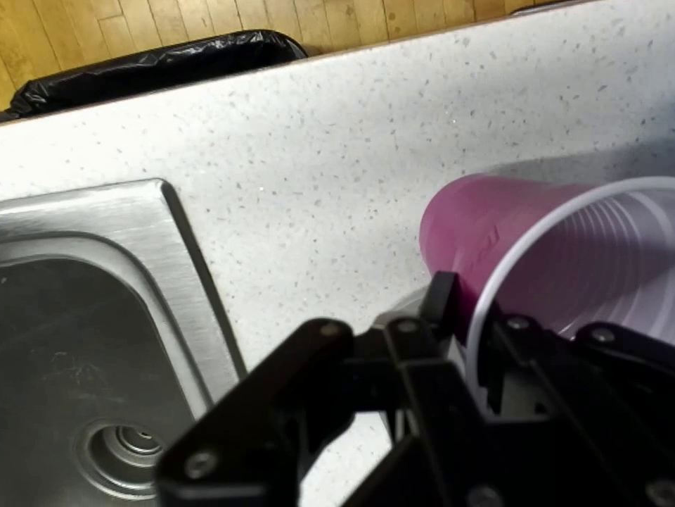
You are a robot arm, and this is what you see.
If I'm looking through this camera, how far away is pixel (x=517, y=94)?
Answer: 25.4 cm
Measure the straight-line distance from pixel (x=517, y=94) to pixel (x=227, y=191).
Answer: 16.2 cm
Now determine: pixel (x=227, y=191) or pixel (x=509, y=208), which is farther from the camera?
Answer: pixel (x=227, y=191)
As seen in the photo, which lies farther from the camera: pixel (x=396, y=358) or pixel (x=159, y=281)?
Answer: pixel (x=159, y=281)
